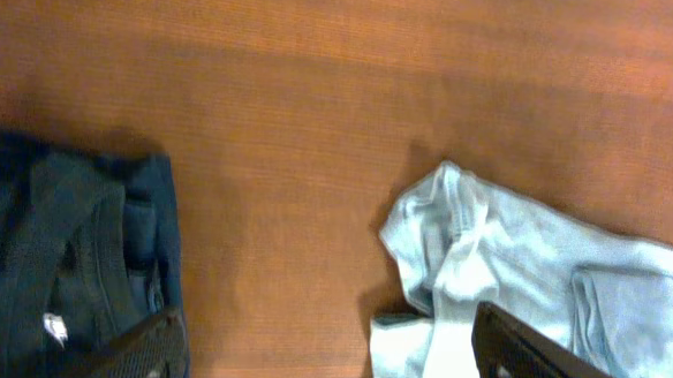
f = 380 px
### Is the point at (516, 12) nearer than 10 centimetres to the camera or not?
No.

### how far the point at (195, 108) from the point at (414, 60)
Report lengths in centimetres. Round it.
18

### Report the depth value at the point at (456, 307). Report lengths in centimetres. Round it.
30

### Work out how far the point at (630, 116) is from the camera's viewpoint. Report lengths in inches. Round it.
13

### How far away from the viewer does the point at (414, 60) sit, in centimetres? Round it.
30

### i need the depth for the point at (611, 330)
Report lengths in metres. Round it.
0.32

